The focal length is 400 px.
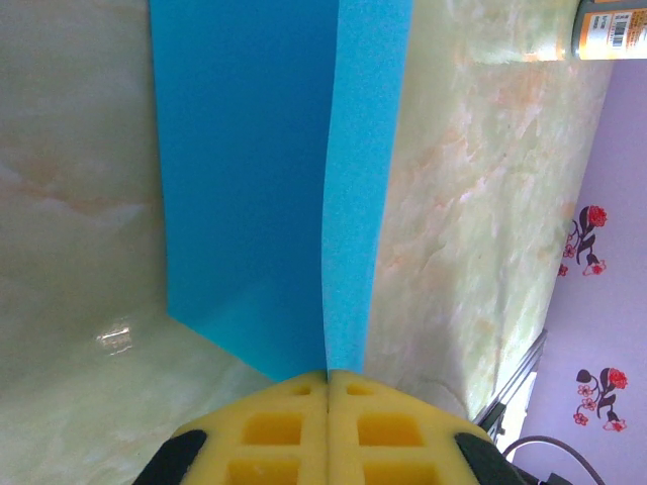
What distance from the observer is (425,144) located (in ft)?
0.61

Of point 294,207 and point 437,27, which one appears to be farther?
point 437,27

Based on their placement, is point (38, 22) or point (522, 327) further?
point (522, 327)

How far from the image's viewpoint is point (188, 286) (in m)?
0.10

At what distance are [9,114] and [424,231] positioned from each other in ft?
0.58

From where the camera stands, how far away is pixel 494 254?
314 millimetres

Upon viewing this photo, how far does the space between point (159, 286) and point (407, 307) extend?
0.486 feet

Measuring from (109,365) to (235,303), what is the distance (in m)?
0.04

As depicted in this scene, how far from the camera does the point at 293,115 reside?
7.7 cm

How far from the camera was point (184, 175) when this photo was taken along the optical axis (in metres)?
0.09

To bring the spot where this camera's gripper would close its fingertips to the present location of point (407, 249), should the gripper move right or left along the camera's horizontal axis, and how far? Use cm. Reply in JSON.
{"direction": "right", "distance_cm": 4.1}

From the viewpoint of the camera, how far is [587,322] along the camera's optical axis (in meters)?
0.59

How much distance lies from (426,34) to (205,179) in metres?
0.12

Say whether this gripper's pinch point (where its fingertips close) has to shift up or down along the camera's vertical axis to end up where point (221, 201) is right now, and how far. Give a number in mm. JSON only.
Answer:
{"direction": "up", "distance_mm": 39}

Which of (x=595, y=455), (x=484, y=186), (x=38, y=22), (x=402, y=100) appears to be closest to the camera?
(x=38, y=22)

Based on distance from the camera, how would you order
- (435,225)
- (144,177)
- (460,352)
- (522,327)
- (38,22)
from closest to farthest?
(38,22), (144,177), (435,225), (460,352), (522,327)

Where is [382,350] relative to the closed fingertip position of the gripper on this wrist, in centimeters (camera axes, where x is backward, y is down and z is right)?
(-11.3, 2.7, 3.0)

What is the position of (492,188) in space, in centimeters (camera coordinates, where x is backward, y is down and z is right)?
(-27.1, -3.7, 11.6)

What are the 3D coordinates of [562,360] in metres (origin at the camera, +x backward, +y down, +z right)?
(-0.624, 0.187, 0.379)

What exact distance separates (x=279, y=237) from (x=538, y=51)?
0.905 feet

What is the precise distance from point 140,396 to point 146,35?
8.9cm

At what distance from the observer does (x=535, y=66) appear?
0.896 feet

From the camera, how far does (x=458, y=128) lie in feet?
0.68

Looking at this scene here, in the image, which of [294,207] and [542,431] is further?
[542,431]

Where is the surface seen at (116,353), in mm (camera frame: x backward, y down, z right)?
(-98, 28, -51)

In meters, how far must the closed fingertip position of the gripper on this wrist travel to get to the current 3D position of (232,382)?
0.05

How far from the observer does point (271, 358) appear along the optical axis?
0.315 ft
